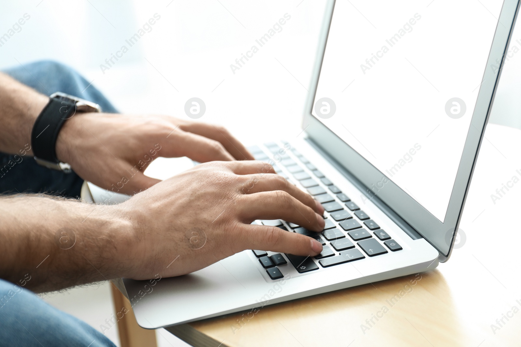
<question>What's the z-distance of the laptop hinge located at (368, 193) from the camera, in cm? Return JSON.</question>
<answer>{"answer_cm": 53}</answer>
